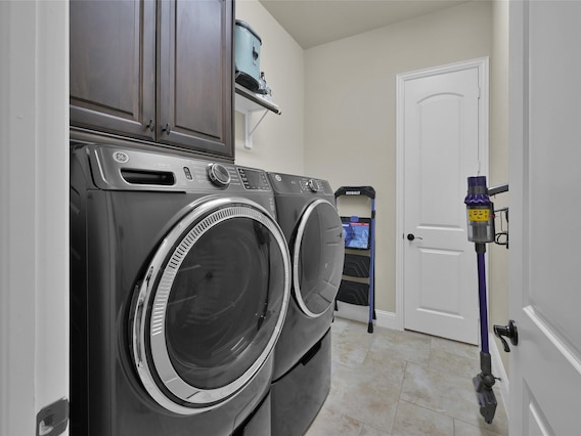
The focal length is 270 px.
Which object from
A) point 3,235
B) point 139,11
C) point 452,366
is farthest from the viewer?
point 452,366

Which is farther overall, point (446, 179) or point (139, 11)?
point (446, 179)

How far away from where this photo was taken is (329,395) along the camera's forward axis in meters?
1.73

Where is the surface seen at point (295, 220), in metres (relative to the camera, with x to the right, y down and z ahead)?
(0.02, 0.01, 1.28)

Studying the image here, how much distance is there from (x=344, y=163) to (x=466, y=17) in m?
1.61

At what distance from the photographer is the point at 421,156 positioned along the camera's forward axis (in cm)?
256

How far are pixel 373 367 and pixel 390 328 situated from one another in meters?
0.74

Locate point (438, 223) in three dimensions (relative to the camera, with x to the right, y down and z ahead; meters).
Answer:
(1.35, 0.05, 2.48)

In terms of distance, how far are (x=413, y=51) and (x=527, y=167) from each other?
8.01 ft

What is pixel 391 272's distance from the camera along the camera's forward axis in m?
2.72

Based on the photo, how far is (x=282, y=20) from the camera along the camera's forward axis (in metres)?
2.66

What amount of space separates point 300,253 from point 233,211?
527 mm

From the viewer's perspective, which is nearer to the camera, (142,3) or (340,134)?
(142,3)

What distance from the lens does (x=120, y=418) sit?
0.63 meters

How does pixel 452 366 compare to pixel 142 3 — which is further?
pixel 452 366

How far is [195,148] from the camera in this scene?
4.42 feet

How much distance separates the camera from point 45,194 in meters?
0.34

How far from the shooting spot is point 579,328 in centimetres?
47

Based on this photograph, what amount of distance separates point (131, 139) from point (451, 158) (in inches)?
97.7

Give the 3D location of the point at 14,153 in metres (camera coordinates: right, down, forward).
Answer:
(-0.31, -0.07, 0.31)

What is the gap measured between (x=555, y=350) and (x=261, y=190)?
2.95 feet

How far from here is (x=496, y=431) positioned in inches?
57.4

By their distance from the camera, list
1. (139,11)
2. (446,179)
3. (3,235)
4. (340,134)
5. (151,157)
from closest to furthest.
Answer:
1. (3,235)
2. (151,157)
3. (139,11)
4. (446,179)
5. (340,134)
